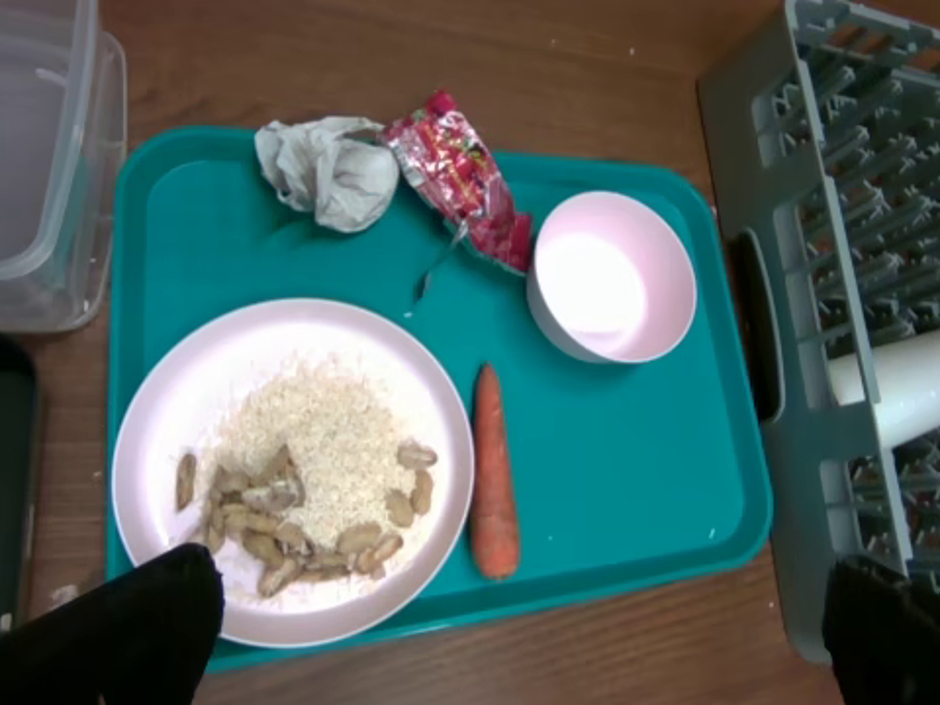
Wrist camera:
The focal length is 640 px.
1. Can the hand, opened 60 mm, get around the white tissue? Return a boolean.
False
